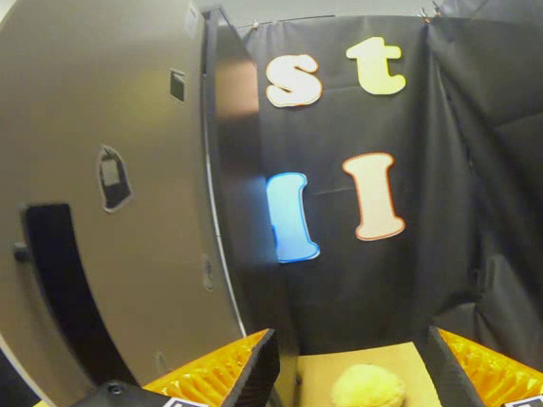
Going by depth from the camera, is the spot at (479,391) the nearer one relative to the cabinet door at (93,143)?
Yes.
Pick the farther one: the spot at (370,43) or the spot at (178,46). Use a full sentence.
Checking the spot at (370,43) against the spot at (178,46), the farther from the camera turns out to be the spot at (370,43).
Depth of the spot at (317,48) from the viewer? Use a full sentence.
The estimated depth of the spot at (317,48) from the camera is 40.3 inches.
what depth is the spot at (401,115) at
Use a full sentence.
The spot at (401,115) appears at a camera distance of 37.7 inches.
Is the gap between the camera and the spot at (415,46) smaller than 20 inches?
No.
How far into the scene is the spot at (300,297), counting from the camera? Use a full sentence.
The picture puts the spot at (300,297) at a depth of 37.4 inches.
